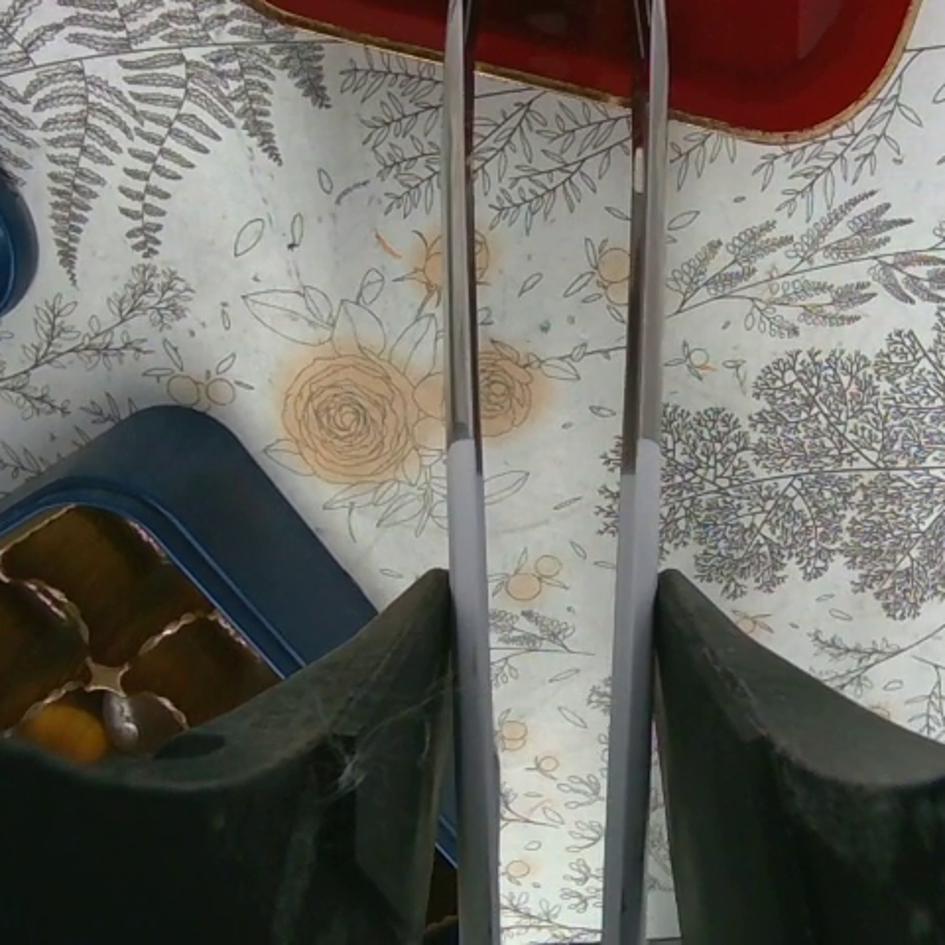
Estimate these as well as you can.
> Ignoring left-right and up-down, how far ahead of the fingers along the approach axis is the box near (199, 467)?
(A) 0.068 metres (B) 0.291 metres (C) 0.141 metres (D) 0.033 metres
(A) 0.068 metres
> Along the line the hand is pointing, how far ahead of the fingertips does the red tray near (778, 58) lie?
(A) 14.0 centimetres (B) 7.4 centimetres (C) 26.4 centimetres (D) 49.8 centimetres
(A) 14.0 centimetres
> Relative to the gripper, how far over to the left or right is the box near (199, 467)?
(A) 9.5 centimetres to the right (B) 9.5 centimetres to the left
(B) 9.5 centimetres to the left
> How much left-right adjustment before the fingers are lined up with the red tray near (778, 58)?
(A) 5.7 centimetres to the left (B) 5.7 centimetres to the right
(B) 5.7 centimetres to the right
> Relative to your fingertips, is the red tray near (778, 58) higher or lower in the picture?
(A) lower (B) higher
(B) higher
